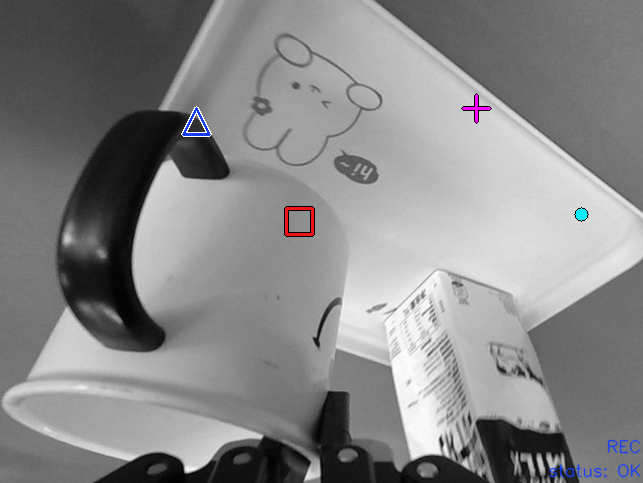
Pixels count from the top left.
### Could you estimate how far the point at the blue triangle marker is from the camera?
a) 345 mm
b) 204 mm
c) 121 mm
c

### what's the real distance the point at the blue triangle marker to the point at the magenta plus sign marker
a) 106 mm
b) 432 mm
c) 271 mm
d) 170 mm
d

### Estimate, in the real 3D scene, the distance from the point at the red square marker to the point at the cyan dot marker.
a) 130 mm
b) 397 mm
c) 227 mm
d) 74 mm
c

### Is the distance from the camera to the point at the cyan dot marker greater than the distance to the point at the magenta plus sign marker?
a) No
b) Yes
b

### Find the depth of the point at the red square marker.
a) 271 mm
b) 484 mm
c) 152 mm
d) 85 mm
c

